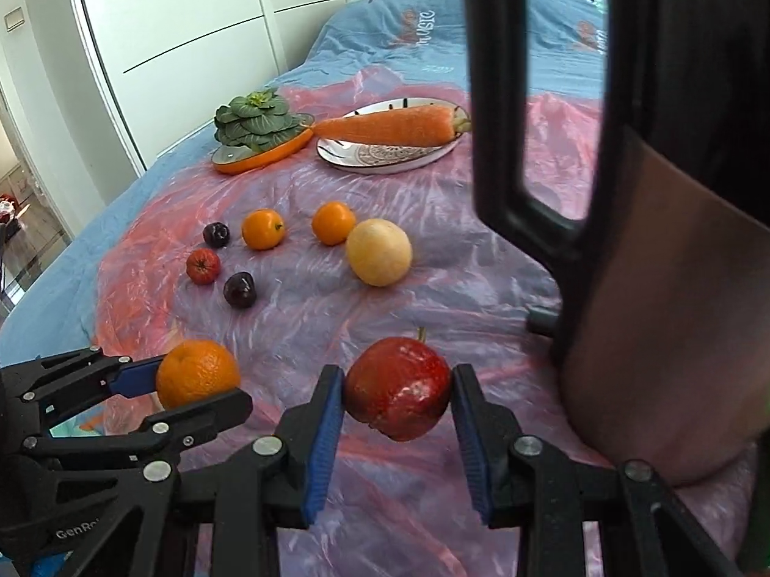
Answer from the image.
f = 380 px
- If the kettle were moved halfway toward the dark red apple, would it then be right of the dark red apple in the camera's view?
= yes
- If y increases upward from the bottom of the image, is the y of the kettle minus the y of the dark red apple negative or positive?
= positive
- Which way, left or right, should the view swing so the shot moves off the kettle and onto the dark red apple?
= left
